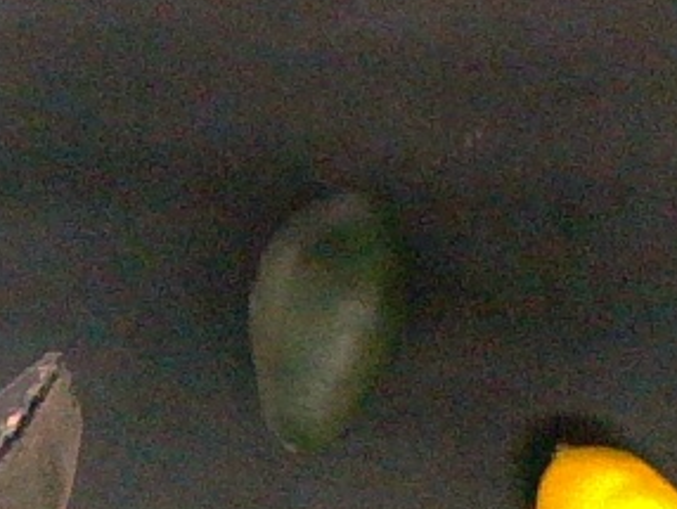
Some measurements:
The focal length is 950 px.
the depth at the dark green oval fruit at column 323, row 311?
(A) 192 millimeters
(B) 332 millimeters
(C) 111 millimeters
B
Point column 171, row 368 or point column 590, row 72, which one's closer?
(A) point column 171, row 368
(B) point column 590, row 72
A
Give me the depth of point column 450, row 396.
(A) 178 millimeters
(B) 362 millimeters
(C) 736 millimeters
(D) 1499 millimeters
B
